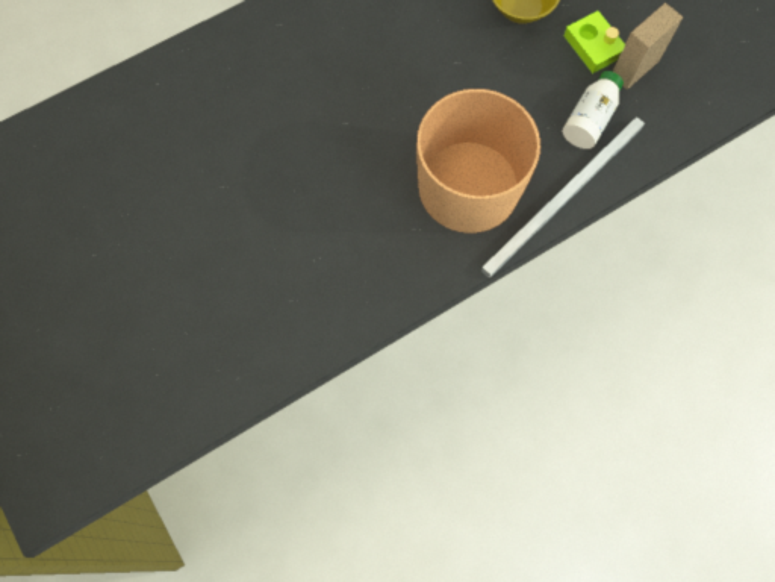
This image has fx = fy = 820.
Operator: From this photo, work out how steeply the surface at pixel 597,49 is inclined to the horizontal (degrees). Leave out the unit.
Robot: 2
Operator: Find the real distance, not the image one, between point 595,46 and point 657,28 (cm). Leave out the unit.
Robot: 9.5
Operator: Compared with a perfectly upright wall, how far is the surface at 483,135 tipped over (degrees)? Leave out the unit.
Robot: 5
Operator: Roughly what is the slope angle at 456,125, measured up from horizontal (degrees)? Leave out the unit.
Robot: 86
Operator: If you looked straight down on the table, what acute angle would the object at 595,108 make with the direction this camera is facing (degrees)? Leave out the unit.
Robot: 30
